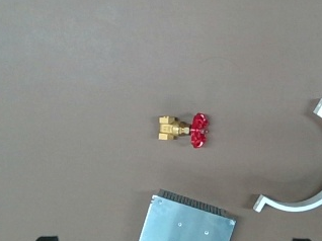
what's the real distance the point at 242,36 to the point at 2,5
Answer:
37.5cm
what's the real distance the point at 318,210 to the point at 53,40
Answer:
49.4cm
what's the real distance the point at 10,137 to the point at 129,230
Answer:
24.1cm
How far off is the point at 53,40 from whoever took this picture?
Answer:
62.5cm
distance from camera to the point at 318,210?
Answer:
60.1cm
